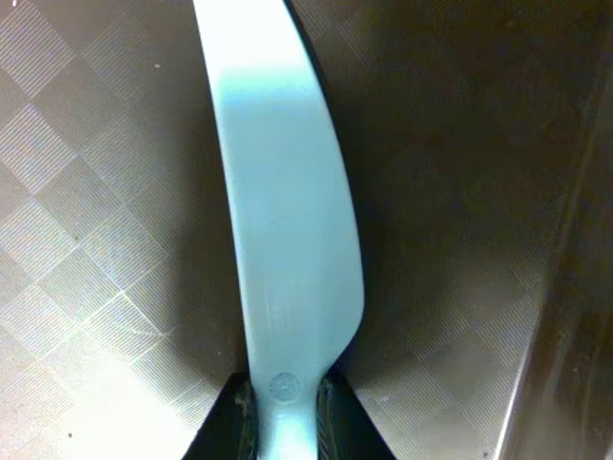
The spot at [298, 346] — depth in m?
Maybe 0.089 m.
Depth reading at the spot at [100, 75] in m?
I'd estimate 0.081 m.
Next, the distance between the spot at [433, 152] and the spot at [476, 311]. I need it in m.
Close to 0.033 m.
